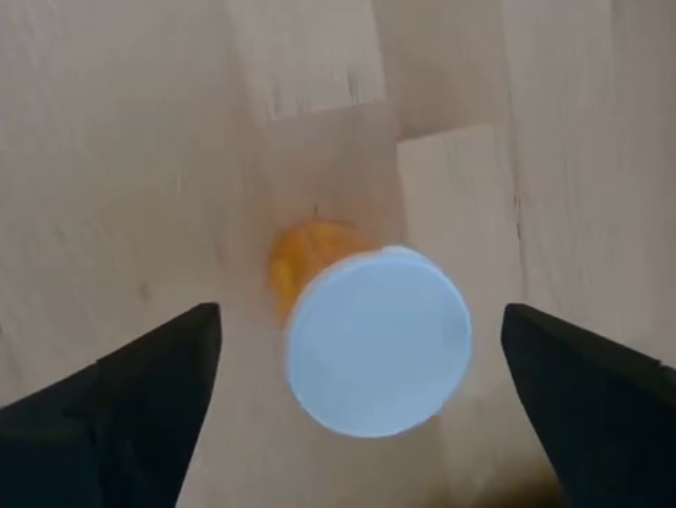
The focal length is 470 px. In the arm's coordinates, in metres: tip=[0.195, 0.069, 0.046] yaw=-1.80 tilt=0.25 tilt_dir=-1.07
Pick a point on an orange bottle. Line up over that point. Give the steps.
Orange bottle: at (363, 328)
Where the gripper would land: (373, 324)
Offset right in the image ≈ -0.005 m
Offset up in the image ≈ 0.002 m
Image right, in the arm's axes = (cos(yaw), sin(yaw)) = (cos(-1.80), sin(-1.80)) = (-0.227, -0.974)
Image up, in the arm's axes = (-sin(yaw), cos(yaw)) = (0.974, -0.227)
Move = offset right * image right + offset up * image up = -0.005 * (-0.227, -0.974) + 0.002 * (0.974, -0.227) = (0.003, 0.004) m
Goal = tip + move = (0.195, 0.069) + (0.003, 0.004) = (0.198, 0.073) m
Distance to move = sqrt(0.003^2 + 0.004^2) = 0.005 m
Already lined up (within 0.02 m)? 0.005 < 0.02, so yes
